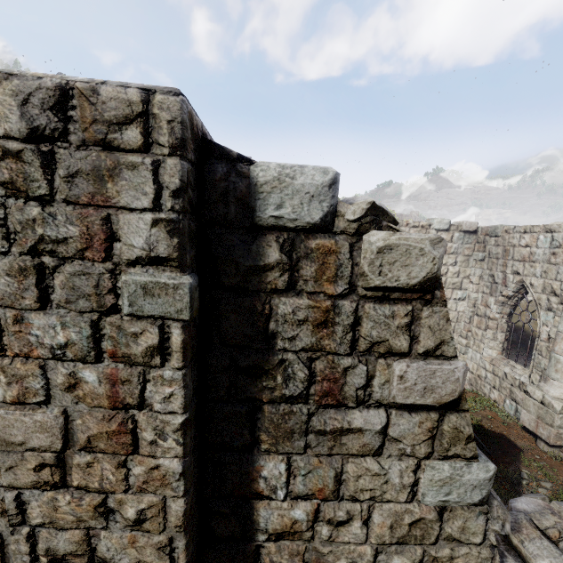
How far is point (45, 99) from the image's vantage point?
1565mm

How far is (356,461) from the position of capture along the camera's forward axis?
8.23ft

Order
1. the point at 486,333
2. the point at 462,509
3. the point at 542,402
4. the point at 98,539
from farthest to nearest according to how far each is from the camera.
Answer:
the point at 486,333 → the point at 542,402 → the point at 462,509 → the point at 98,539

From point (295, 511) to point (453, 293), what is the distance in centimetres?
1188

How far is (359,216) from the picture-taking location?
2.09m

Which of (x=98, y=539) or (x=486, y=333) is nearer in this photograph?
(x=98, y=539)

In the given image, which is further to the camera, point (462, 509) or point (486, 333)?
point (486, 333)

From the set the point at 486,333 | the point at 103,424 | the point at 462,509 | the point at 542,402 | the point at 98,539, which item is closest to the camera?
the point at 103,424

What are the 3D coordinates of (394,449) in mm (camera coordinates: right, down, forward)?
(994, 1475, 2498)

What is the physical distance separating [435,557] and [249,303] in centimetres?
306

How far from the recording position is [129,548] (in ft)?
7.00

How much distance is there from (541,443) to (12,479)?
38.4 feet

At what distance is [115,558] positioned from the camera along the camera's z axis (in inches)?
84.7

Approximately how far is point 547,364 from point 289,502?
9.74 meters

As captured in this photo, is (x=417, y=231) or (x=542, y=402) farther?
(x=417, y=231)

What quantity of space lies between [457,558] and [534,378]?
8.94 m

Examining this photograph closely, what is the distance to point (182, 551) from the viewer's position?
85.0 inches

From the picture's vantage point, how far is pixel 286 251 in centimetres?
215

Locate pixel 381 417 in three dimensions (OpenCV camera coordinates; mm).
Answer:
(855, 1164, 2435)

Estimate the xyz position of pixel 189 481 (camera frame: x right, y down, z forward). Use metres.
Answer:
(-0.68, 1.47, 2.10)

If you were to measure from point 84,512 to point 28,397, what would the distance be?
0.96 m

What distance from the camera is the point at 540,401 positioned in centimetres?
802

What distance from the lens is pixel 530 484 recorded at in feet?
22.6
